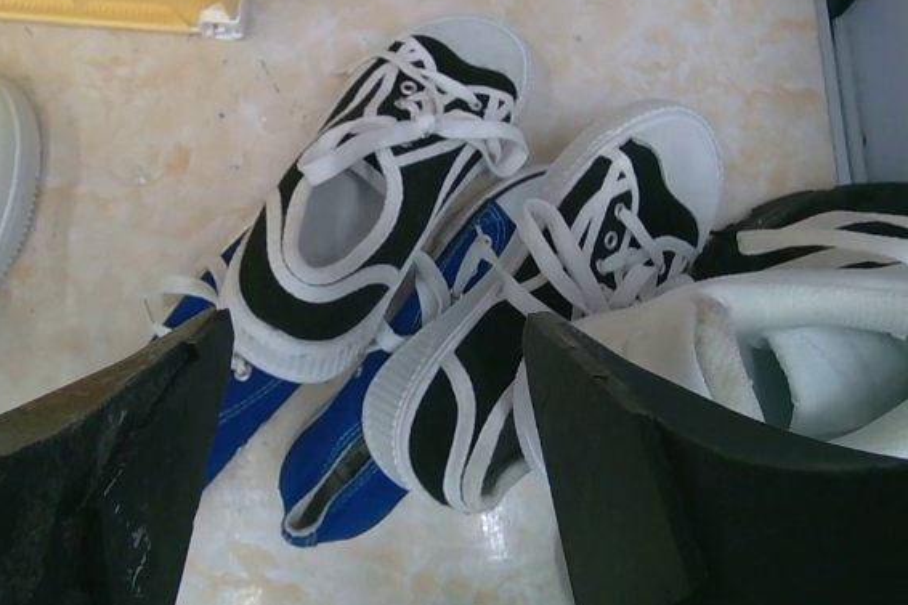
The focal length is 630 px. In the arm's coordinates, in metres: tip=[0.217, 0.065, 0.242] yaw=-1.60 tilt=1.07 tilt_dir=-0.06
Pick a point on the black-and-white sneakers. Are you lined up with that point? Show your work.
Black-and-white sneakers: pixel (363, 215)
Where the gripper would land if lowered straight down: (368, 339)
Gap right in the picture ≈ -0.002 m
Gap up in the picture ≈ 0.051 m
Picture right, in the arm's axes = (cos(yaw), sin(yaw)) = (cos(-1.60), sin(-1.60)) = (-0.029, -1.000)
Picture up, in the arm's axes = (-sin(yaw), cos(yaw)) = (1.000, -0.029)
Move = gap right × picture right + gap up × picture up = -0.002 × (-0.029, -1.000) + 0.051 × (1.000, -0.029) = (0.051, 0.001) m
New position = tip + move = (0.217, 0.065) + (0.051, 0.001) = (0.268, 0.066) m
Distance to move = √(0.051² + 0.001²) = 0.051 m
Lined up (within 0.02 m)? 0.051 ≥ 0.02, so no
